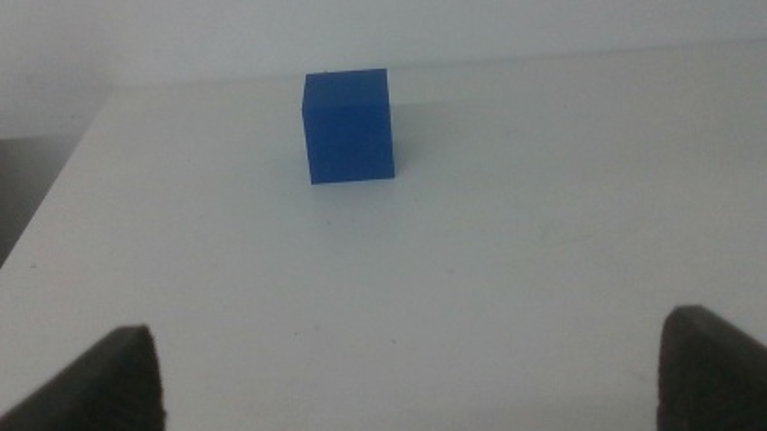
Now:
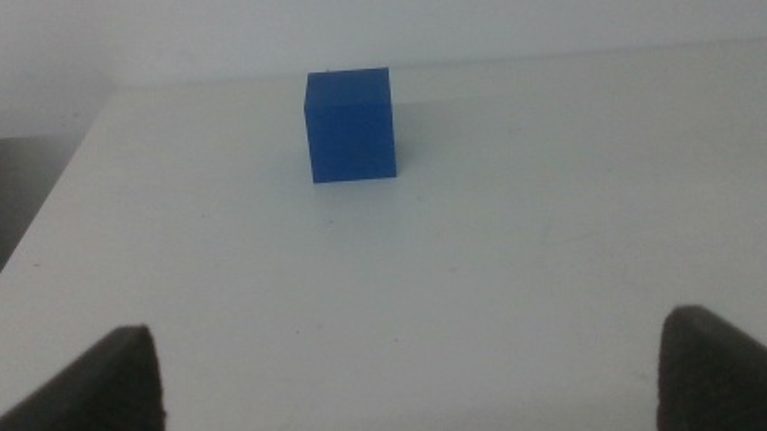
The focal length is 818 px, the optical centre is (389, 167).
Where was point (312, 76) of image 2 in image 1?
[309, 78]
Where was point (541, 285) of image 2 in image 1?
[540, 285]
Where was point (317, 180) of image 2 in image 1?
[315, 181]
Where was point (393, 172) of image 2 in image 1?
[391, 173]
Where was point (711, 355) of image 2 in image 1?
on the gripper
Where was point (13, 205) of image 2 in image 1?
[10, 206]
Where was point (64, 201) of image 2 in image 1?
[61, 202]
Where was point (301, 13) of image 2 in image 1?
[299, 14]
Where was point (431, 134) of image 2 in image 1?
[429, 135]
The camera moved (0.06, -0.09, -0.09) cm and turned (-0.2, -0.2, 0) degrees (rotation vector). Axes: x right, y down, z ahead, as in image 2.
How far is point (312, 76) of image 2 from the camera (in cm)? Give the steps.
Same point in image 1: (309, 78)
Lens distortion: small
With the camera's turn undone = (309, 78) rotated by (0.2, 0.2, 0) degrees = (312, 75)
Shift in y = 75 - 76 = -1 px, too small to triangulate
Depth by eye ≈ 52.0 cm
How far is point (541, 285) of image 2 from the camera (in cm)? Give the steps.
Same point in image 1: (540, 285)
Lens distortion: small
With the camera's turn undone = (540, 285) rotated by (0.2, 0.2, 0) degrees = (543, 282)
Shift in y = 282 - 285 = -3 px, too small to triangulate
Depth by eye ≈ 39.5 cm
